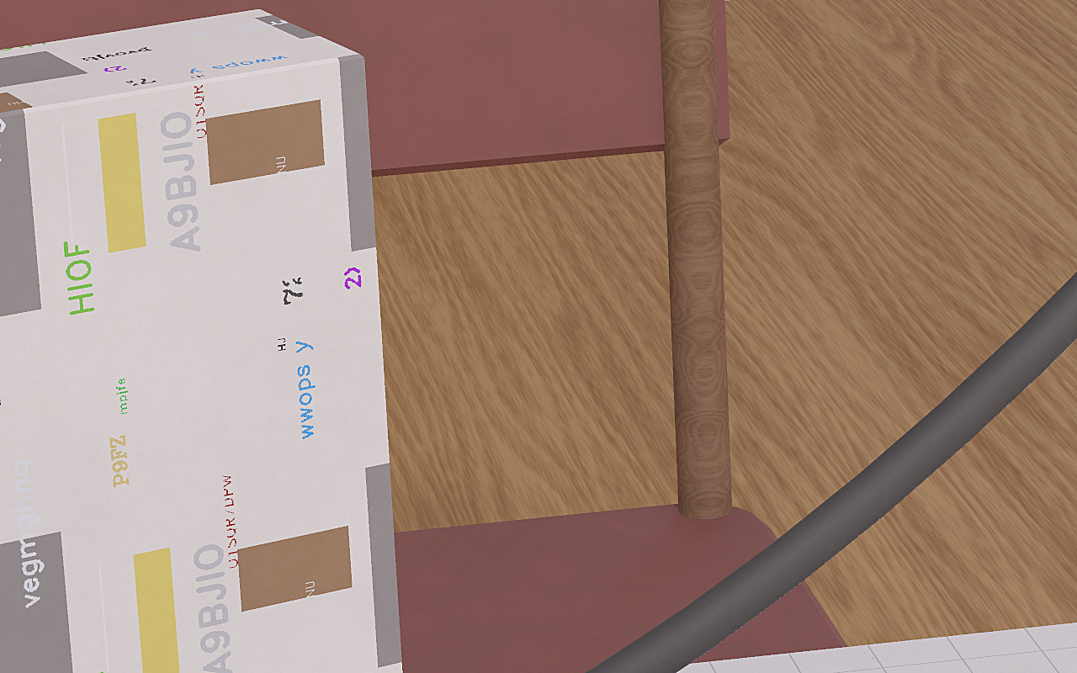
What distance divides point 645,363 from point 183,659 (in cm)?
307.2

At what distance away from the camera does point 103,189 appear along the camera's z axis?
886 millimetres

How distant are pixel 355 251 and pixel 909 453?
6.10 inches

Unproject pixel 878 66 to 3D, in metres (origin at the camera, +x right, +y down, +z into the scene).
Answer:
(0.399, -0.317, 5.037)

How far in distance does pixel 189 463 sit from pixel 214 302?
3.5cm

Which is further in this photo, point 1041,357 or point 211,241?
point 211,241

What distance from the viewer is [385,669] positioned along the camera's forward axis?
946mm

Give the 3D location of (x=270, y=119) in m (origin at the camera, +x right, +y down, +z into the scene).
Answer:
(-0.056, -0.046, 0.900)

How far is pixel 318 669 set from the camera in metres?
0.938

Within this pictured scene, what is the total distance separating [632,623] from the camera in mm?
2086

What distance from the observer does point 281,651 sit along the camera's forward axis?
0.932 metres

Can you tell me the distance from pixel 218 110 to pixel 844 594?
8.303 ft

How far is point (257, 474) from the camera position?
91.9 centimetres

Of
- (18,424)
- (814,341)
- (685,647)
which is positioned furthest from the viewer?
(814,341)

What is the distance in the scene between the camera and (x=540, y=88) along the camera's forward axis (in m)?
2.155

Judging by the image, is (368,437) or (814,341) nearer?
(368,437)

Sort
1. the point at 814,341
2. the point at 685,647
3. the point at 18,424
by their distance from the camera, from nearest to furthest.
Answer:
the point at 685,647, the point at 18,424, the point at 814,341

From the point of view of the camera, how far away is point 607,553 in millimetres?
2181

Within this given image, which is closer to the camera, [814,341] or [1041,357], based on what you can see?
[1041,357]

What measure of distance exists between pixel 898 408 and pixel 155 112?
116.94 inches

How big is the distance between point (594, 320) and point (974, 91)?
936 mm

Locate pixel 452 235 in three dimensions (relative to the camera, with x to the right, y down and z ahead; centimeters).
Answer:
(-8.9, -10.5, 443.7)

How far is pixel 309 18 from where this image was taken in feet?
6.974
